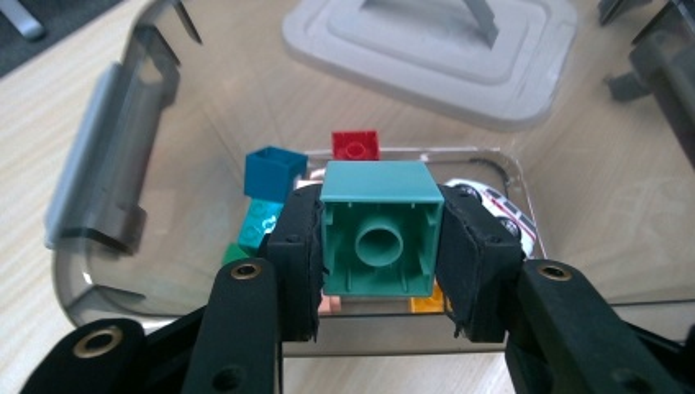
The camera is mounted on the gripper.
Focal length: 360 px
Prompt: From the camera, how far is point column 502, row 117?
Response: 27.0 centimeters

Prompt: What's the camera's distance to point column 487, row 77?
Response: 29.1 centimeters

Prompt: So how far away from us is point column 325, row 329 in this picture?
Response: 8.7 centimeters

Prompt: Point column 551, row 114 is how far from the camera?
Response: 28.3 centimeters

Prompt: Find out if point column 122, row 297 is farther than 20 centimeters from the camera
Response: No

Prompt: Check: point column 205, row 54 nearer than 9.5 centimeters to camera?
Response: No

